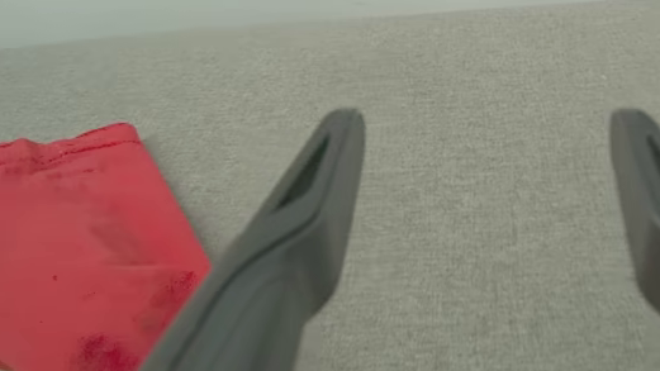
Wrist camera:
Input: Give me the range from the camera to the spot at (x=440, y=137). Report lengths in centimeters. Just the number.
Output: 31.2
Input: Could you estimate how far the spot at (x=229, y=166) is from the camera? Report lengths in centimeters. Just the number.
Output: 33.3
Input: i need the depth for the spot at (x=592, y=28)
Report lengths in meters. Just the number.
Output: 0.378
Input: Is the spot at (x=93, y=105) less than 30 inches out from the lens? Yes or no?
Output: yes
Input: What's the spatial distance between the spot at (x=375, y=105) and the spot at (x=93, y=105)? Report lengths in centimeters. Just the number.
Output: 17.9
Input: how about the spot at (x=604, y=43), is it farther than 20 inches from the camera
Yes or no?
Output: no
